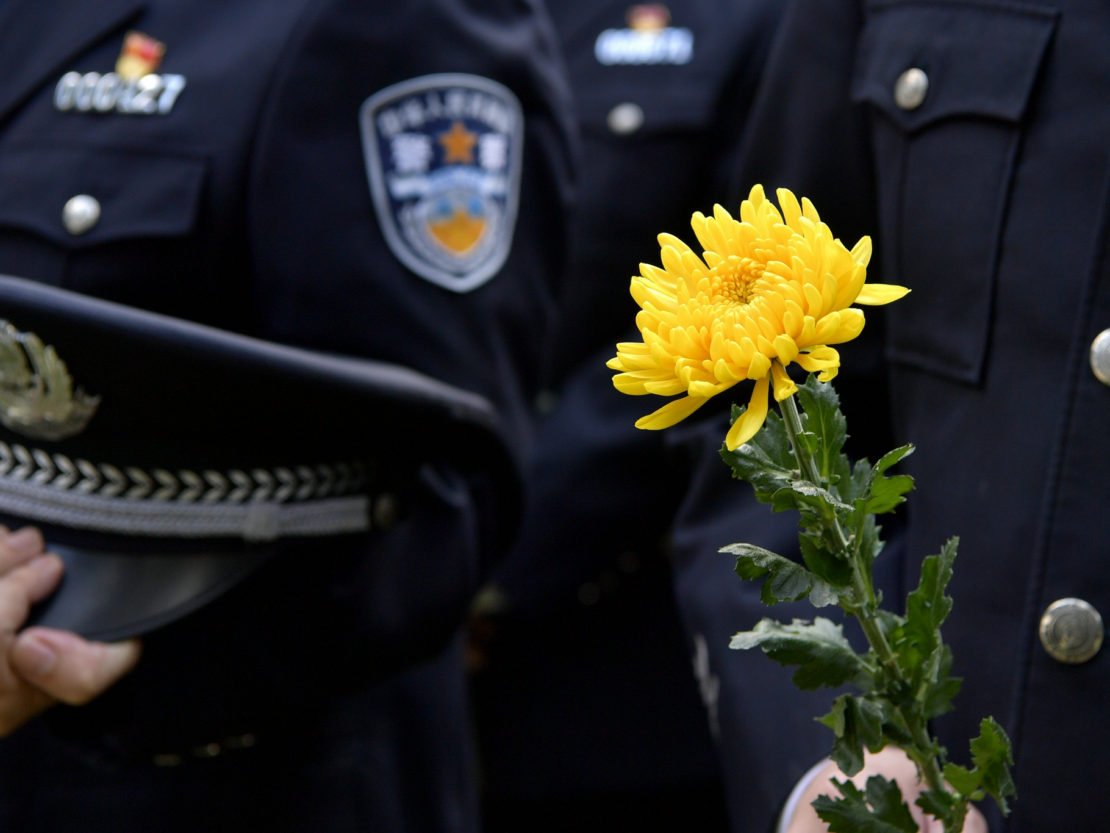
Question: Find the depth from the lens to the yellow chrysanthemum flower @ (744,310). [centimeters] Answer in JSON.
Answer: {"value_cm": 60.6}

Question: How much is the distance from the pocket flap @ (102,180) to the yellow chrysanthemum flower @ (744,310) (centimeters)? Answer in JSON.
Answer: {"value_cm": 57.6}

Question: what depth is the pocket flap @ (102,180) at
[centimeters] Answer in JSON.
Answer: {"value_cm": 108.2}

